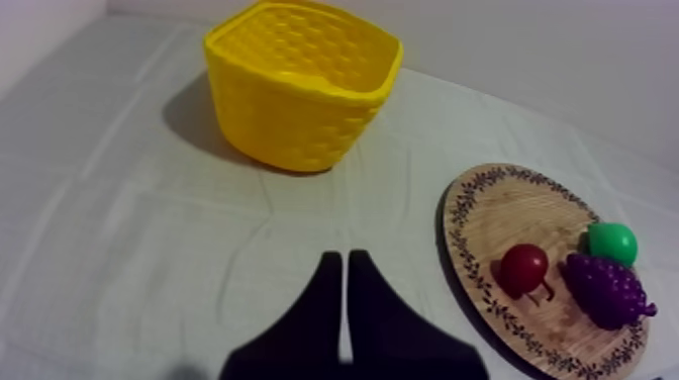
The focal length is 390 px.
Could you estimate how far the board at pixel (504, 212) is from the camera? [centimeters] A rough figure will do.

about 45cm

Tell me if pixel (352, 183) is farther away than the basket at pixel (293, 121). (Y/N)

Y

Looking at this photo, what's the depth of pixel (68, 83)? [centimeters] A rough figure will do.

about 43cm

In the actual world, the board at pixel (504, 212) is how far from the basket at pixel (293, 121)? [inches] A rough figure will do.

about 11in

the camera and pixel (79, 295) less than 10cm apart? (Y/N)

N

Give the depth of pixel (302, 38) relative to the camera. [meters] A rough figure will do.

about 0.51m

